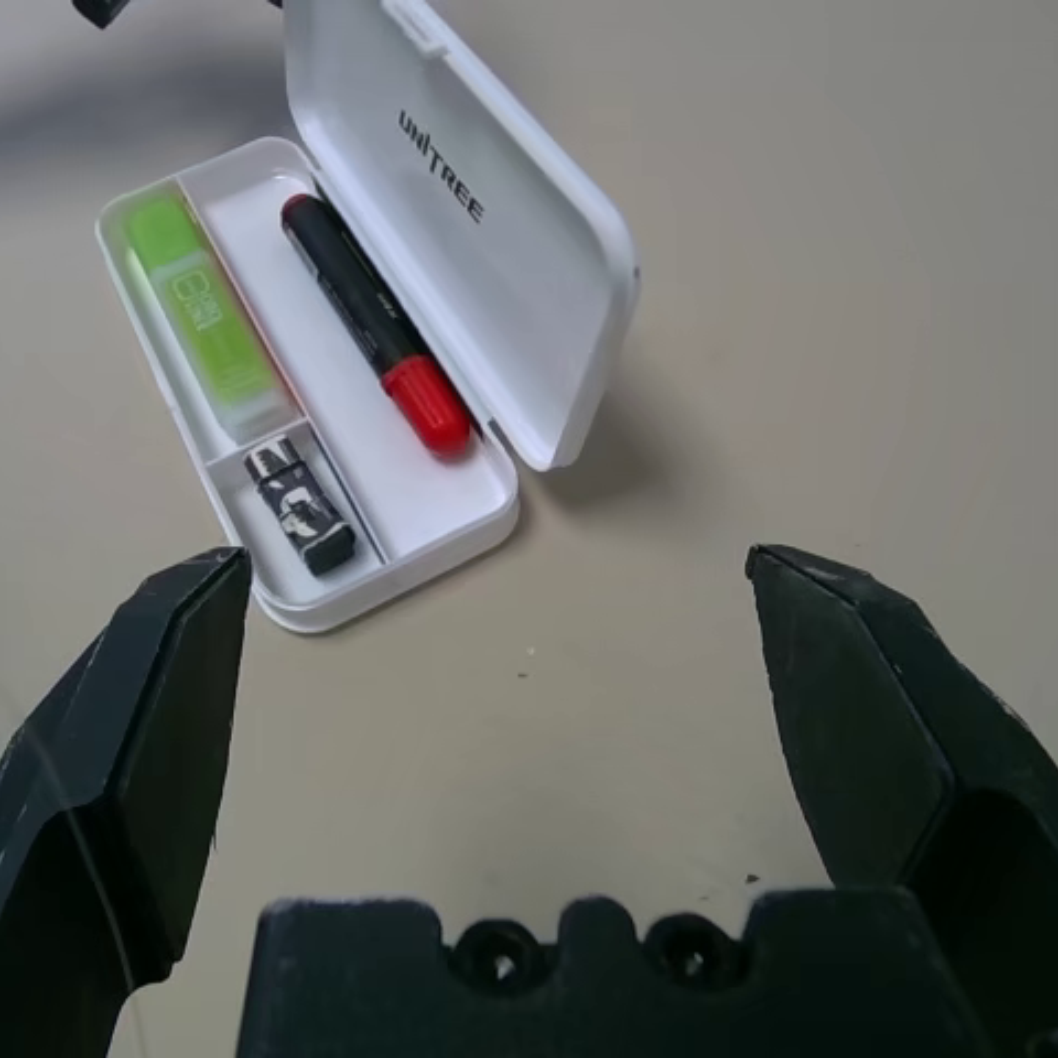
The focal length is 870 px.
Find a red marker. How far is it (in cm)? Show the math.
Position in the image: (391, 342)
Edges: (357, 338), (402, 310)
Size in pixels = sqrt((402 - 357)**2 + (338 - 310)**2) = 53 px
True size ~ 1.8 cm
Distance = focal length * true size / size in pixels = 870 * 1.8 / 53 = 29.5 cm
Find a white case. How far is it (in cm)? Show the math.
Position in the image: (503, 252)
Edges: (192, 455), (542, 133)
Size in pixels = sqrt((542 - 192)**2 + (455 - 133)**2) = 476 px
True size ~ 14.8 cm
Distance = focal length * true size / size in pixels = 870 * 14.8 / 476 = 27.1 cm
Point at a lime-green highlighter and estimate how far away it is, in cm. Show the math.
Position in the image: (223, 351)
Edges: (176, 331), (239, 300)
Size in pixels = sqrt((239 - 176)**2 + (331 - 300)**2) = 70 px
True size ~ 2.5 cm
Distance = focal length * true size / size in pixels = 870 * 2.5 / 70 = 31.1 cm
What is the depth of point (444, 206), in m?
0.287
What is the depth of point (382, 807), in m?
0.230
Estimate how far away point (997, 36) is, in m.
0.367
